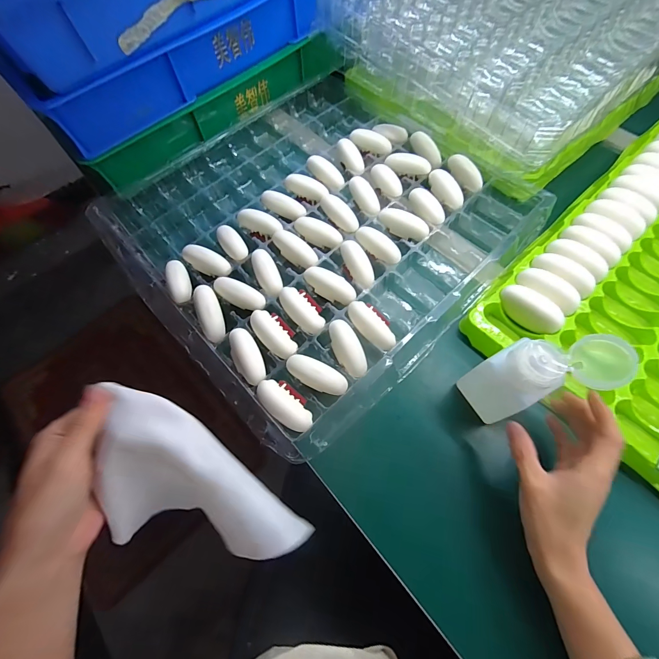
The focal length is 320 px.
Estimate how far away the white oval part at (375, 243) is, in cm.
40.2
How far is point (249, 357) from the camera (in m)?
0.347
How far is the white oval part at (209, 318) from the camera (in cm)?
37.2
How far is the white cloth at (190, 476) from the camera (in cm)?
25.2
